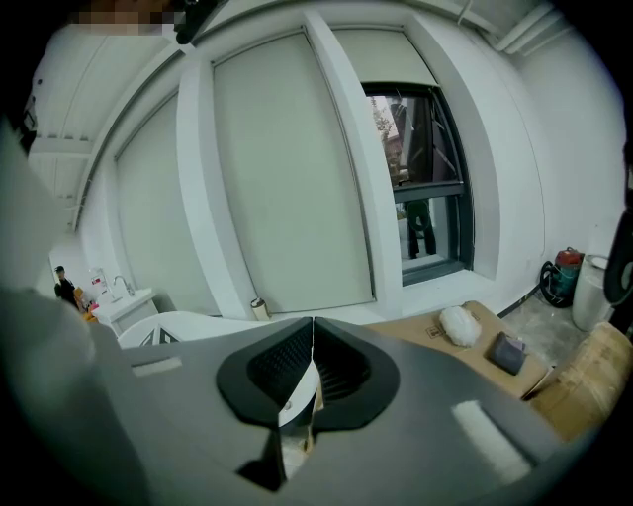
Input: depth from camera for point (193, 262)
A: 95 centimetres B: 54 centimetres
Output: A: 95 centimetres
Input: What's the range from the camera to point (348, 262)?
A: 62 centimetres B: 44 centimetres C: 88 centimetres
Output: C: 88 centimetres
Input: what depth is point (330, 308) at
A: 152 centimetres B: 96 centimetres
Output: B: 96 centimetres
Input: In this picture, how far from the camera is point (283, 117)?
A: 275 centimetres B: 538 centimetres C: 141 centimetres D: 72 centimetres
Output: D: 72 centimetres
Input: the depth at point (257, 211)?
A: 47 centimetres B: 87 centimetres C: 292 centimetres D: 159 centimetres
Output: B: 87 centimetres
